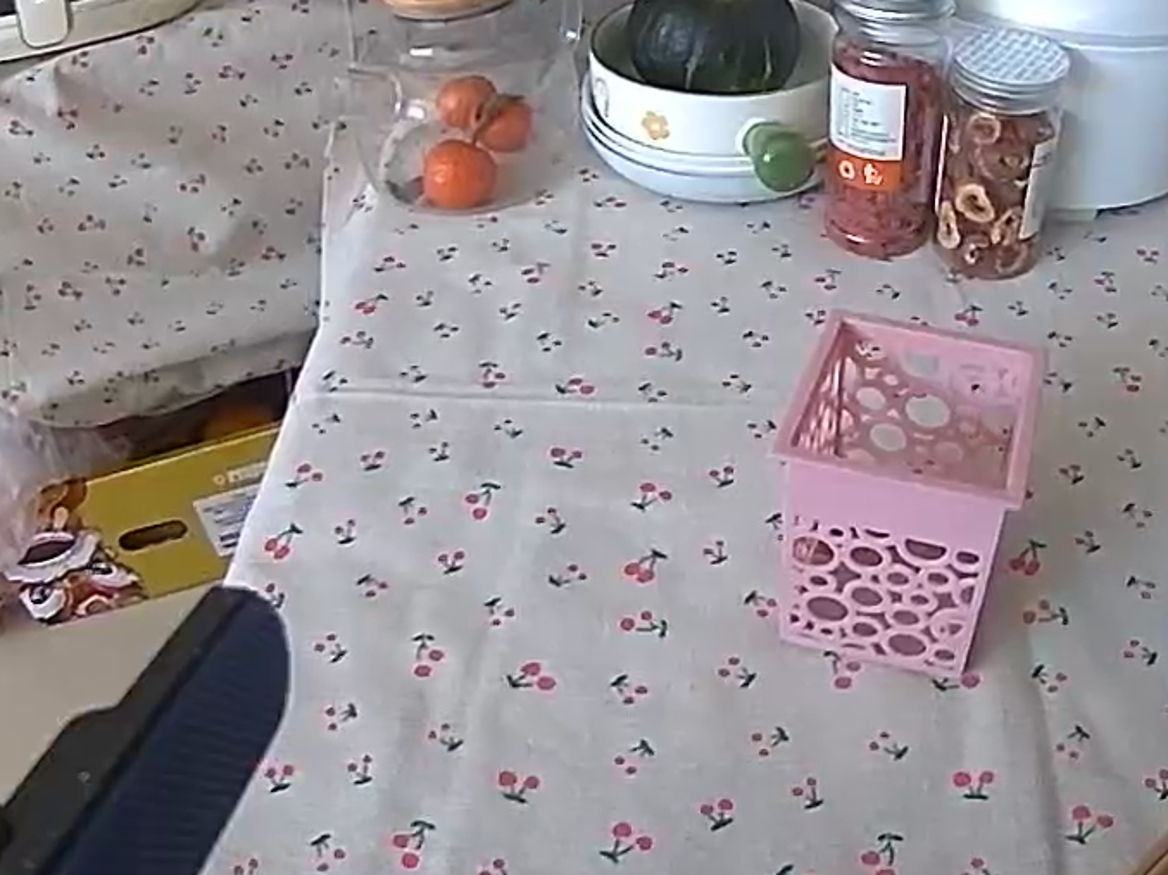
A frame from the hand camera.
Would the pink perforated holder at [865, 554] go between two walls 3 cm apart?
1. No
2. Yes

1.

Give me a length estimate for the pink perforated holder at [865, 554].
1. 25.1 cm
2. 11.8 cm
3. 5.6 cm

2.

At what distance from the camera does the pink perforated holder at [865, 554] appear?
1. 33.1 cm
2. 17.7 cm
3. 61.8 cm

1.

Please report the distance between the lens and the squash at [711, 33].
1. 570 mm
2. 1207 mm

1.

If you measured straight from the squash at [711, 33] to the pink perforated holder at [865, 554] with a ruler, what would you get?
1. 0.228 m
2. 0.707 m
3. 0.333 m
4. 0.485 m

3.

